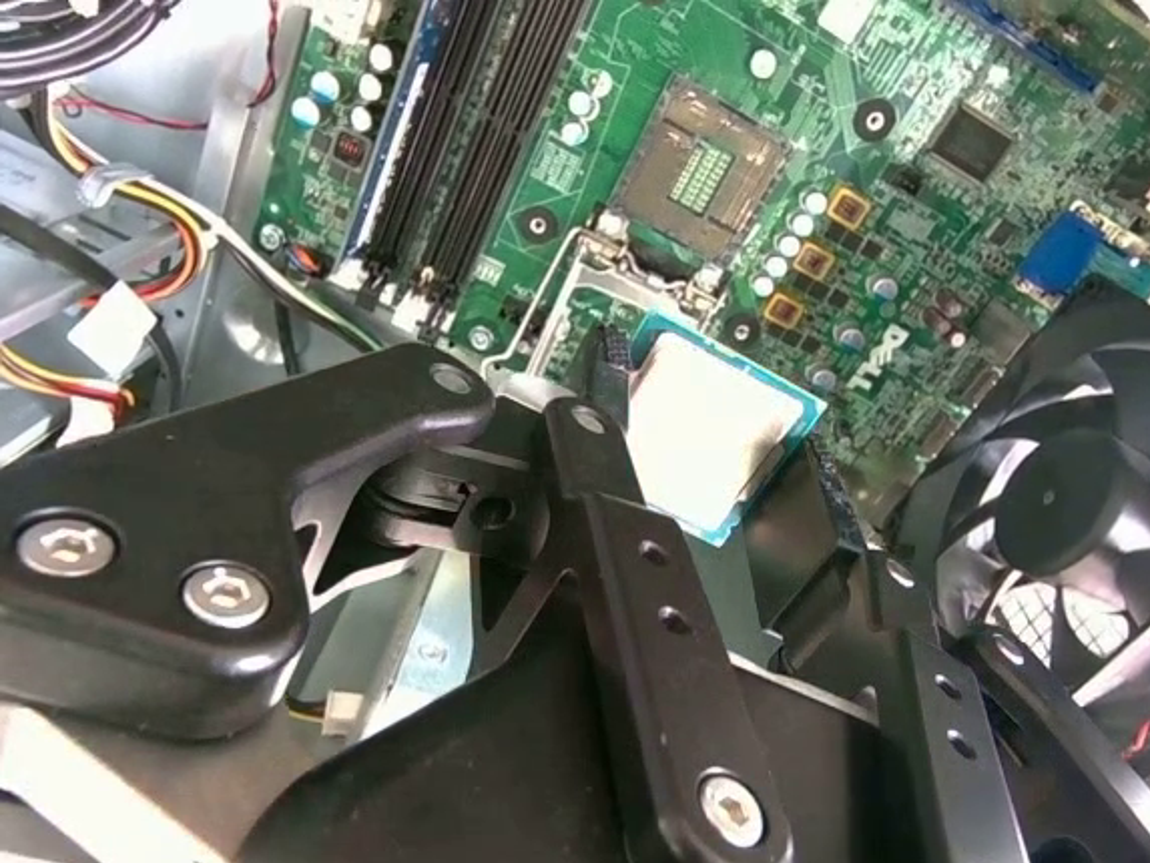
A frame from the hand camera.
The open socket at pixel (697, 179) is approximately 4.1 centimetres in width.
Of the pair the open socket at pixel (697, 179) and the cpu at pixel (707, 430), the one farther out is the open socket.
